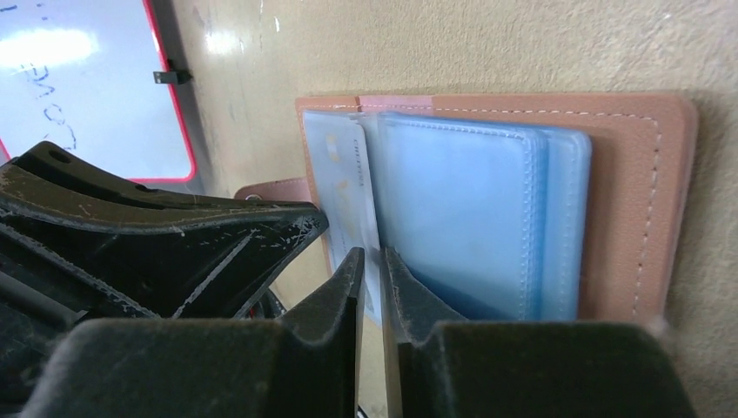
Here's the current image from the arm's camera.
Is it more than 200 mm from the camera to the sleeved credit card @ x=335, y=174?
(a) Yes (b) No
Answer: (b)
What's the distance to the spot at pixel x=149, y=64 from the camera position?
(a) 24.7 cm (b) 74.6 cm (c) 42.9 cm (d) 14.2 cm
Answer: (c)
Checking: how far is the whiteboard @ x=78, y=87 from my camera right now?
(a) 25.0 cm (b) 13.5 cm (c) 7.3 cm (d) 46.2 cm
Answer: (d)
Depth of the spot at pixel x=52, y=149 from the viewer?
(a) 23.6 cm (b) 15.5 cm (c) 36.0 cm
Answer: (b)
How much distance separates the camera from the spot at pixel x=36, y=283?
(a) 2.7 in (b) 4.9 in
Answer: (b)
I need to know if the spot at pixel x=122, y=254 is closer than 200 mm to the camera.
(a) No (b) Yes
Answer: (b)
